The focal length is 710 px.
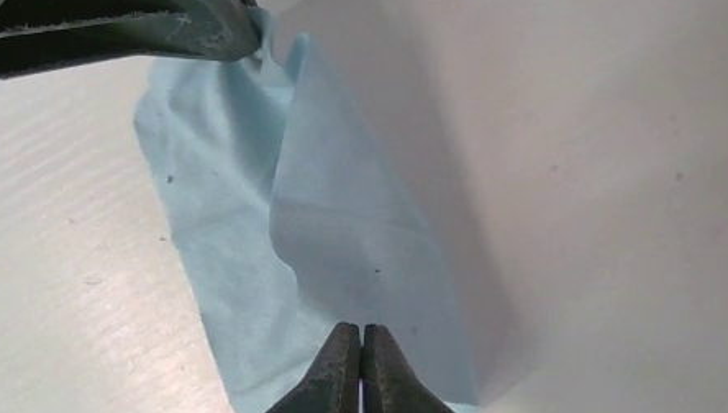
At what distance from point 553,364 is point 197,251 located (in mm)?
107

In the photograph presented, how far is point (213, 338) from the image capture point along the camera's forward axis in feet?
0.678

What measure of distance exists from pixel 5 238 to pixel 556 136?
17.1 cm

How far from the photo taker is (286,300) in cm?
20.3

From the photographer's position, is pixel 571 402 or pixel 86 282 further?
pixel 86 282

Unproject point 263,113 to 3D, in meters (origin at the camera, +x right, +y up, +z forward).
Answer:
(-0.029, 0.026, 0.206)

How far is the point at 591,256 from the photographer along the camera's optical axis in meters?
0.189

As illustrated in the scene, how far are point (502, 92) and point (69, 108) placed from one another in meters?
0.133

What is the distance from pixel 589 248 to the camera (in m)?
0.190

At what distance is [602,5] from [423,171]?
0.066m

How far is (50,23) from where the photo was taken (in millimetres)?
133

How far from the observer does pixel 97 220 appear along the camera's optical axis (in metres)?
0.218

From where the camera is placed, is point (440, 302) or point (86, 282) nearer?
point (440, 302)

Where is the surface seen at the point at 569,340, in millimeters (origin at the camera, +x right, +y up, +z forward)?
(56, -36, 188)

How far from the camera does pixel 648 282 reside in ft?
0.610

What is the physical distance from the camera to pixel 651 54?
19.2 centimetres

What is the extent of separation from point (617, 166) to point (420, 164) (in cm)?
5.3

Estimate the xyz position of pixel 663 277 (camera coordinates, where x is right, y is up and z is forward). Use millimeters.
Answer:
(80, -19, 186)

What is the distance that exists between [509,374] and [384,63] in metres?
0.095

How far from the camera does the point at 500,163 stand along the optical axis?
0.645ft
